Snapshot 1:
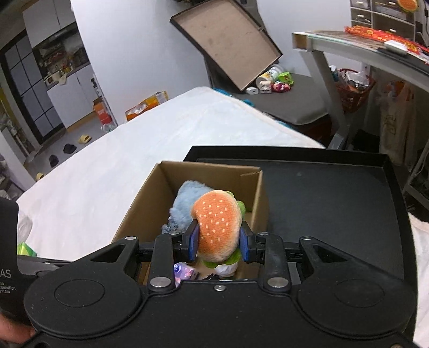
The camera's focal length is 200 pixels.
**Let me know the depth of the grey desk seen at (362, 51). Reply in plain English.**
About 8.7 inches.

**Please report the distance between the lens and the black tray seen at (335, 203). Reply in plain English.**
The depth is 11.6 inches.

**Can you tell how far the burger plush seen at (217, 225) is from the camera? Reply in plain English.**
The depth is 4.9 inches.

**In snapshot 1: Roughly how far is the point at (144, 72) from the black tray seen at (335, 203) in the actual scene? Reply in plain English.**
It's about 63.8 inches.

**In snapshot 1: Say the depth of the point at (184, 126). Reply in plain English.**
The depth is 22.4 inches.

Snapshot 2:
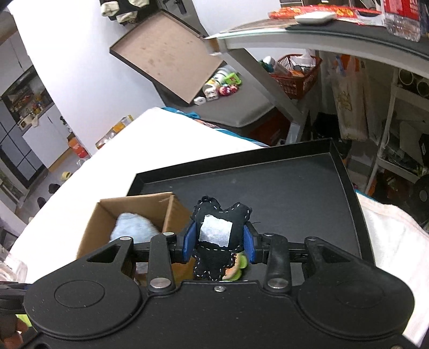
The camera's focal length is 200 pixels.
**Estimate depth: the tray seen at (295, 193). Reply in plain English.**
Roughly 12.2 inches.

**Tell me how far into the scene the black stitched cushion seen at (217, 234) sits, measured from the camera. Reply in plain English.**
I'd say 5.2 inches.

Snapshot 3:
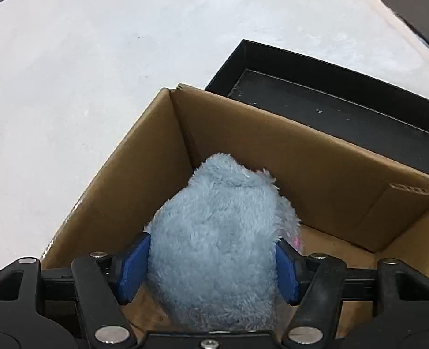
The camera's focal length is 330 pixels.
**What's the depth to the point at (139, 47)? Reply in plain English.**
Its depth is about 13.7 inches.

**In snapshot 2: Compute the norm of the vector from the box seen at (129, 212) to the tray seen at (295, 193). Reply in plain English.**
10.7 inches

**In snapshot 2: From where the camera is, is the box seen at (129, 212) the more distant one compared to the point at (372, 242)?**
Yes.

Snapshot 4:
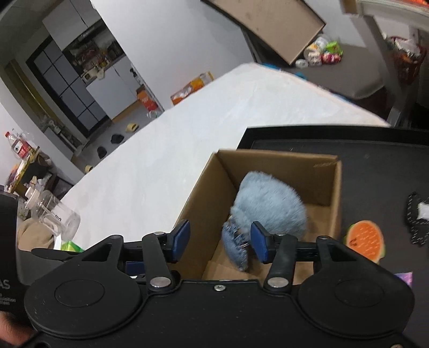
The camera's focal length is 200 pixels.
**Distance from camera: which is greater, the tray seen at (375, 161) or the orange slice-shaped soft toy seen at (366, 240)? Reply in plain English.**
It would be the tray.

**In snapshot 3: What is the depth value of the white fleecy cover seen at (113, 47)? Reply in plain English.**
Somewhere near 13.9 inches.

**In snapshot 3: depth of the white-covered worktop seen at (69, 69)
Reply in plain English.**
13.5 inches from the camera.

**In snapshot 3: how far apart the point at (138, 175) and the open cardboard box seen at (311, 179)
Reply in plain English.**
Somewhere around 3.6 inches.

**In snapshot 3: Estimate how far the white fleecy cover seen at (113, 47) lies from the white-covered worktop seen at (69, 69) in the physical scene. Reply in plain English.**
roughly 2.3 inches

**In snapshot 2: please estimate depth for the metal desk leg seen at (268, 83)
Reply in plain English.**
It's 18.4 inches away.

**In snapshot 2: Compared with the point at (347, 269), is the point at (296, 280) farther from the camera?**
Yes.

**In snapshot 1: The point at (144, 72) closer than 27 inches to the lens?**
No.

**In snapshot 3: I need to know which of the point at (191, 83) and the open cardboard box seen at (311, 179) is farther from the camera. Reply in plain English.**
I'd go with the point at (191, 83).

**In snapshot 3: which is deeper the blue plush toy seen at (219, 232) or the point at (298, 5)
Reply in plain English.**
The farther one is the point at (298, 5).

